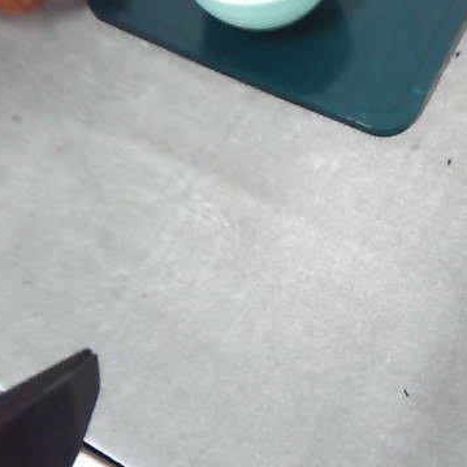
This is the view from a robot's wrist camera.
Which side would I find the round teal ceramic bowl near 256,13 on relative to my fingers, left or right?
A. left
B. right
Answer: A. left
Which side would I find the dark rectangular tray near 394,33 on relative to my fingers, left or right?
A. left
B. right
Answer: B. right
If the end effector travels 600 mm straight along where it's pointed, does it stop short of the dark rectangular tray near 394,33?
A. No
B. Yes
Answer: A. No
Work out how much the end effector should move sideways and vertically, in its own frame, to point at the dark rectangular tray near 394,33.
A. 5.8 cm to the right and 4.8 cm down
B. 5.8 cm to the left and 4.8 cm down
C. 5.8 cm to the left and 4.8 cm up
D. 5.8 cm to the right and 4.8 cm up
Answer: D. 5.8 cm to the right and 4.8 cm up
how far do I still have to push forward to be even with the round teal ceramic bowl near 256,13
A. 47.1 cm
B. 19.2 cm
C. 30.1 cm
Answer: C. 30.1 cm
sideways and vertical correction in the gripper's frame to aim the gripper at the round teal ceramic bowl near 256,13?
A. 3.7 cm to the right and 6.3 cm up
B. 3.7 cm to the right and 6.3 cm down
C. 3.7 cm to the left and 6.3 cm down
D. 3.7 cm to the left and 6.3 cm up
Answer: D. 3.7 cm to the left and 6.3 cm up
